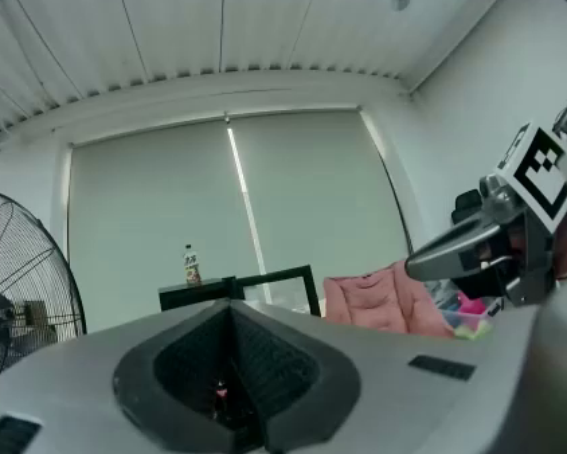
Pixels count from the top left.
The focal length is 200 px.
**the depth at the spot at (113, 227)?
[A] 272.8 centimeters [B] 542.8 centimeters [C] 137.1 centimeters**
C

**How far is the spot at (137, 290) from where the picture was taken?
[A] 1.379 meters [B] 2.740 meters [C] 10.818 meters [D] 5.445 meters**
A

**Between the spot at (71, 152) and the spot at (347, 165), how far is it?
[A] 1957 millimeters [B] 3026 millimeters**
B

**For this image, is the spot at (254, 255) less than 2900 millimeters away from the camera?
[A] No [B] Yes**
B

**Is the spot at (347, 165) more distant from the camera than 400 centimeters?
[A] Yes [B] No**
B

